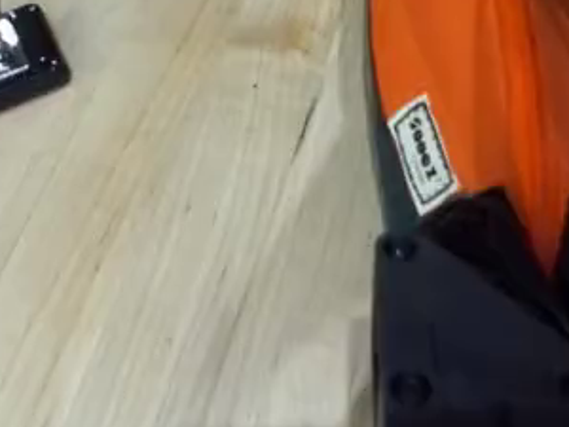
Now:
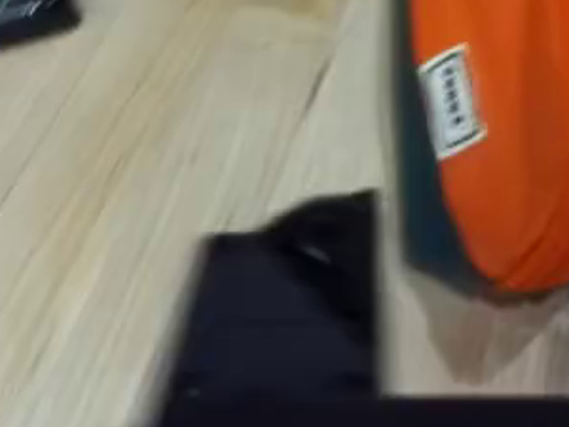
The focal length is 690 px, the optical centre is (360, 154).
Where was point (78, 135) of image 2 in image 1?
[73, 195]
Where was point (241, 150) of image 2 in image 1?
[235, 197]
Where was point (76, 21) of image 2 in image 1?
[66, 79]
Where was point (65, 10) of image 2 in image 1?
[53, 69]
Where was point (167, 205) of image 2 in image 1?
[164, 260]
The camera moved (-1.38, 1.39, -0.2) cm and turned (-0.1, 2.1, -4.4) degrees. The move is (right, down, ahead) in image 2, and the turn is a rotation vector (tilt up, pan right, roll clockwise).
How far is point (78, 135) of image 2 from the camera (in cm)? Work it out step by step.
Same point in image 1: (73, 195)
Lens distortion: small
Without the rotation = (73, 195) rotated by (0.1, -2.1, 4.4) degrees = (41, 171)
Disparity in x = 41 − 78 = -37 px
Pixels from centre = 41 − 360 = -319 px
Depth = (focal length × move right − pixels from centre × move ahead) ÷ disparity = (690 × (-1.38) − (-319) × (-0.2)) ÷ (-37) = (-952.2 − 63.8) ÷ (-37) = -1016 ÷ (-37) = 27.5 cm
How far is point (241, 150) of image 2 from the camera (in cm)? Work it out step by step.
Same point in image 1: (235, 197)
Lens distortion: small
Without the rotation = (235, 197) rotated by (0.1, -2.1, 4.4) degrees = (206, 185)
Disparity in x = 206 − 241 = -35 px
Pixels from centre = 206 − 360 = -154 px
Depth = (focal length × move right − pixels from centre × move ahead) ÷ disparity = (690 × (-1.38) − (-154) × (-0.2)) ÷ (-35) = (-952.2 − 30.8) ÷ (-35) = -983 ÷ (-35) = 28.1 cm
